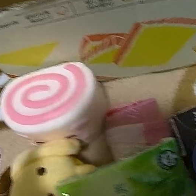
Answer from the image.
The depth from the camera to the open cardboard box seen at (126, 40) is 159 mm.
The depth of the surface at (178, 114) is 160 mm.
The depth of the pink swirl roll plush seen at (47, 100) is 158 mm.
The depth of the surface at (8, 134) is 215 mm.
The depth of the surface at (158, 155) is 123 mm.
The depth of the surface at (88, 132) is 173 mm.
